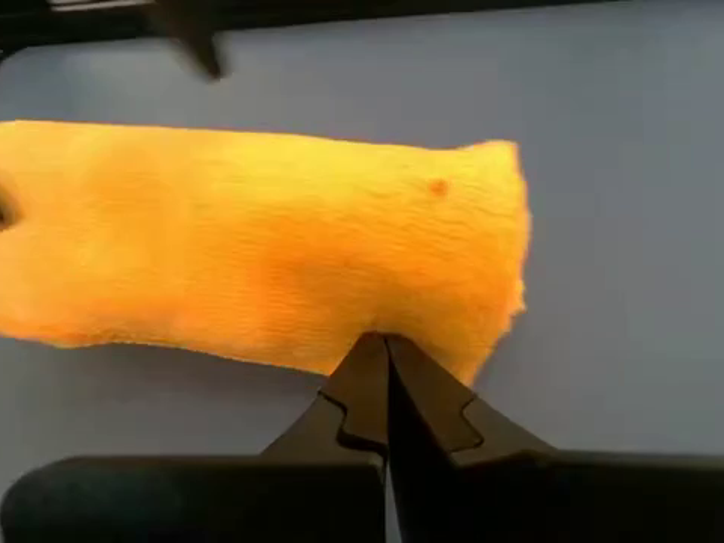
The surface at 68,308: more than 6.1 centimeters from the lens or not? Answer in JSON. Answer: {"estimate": true}
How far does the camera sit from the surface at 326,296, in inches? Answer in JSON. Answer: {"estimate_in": 4.2}
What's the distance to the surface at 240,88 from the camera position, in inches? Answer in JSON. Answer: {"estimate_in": 10.3}
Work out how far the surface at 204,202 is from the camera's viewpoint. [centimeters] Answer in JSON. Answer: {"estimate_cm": 10.6}
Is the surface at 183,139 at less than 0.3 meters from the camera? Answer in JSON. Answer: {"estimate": true}
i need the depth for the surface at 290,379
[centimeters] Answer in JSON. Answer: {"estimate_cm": 14.5}
